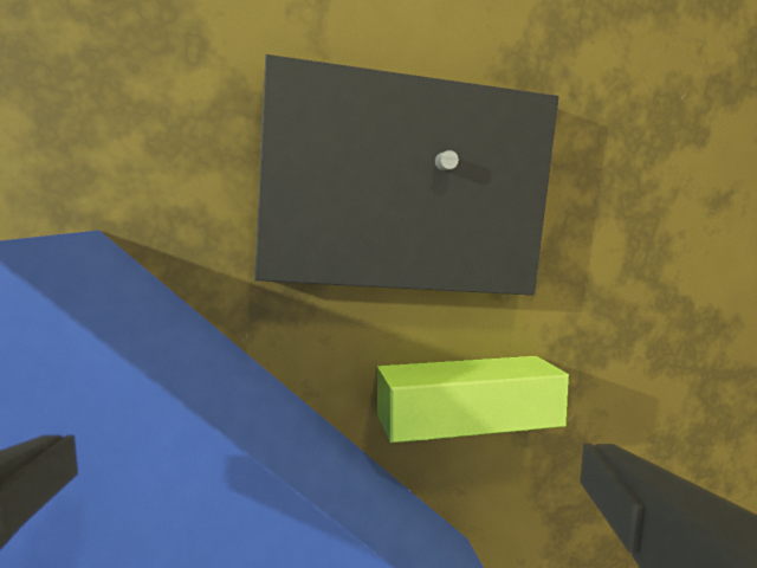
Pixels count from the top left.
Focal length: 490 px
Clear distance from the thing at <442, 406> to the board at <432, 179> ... 3.0 cm
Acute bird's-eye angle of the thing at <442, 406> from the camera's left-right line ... 0 degrees
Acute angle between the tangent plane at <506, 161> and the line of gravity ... 90 degrees
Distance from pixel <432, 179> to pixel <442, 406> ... 8.7 cm
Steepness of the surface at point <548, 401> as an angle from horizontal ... 0 degrees
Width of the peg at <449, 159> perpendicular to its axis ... 0.7 cm
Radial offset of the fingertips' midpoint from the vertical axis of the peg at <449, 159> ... 8.8 cm
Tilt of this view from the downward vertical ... 14 degrees
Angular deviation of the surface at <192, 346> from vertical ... 0 degrees
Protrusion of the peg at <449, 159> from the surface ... 0.7 cm
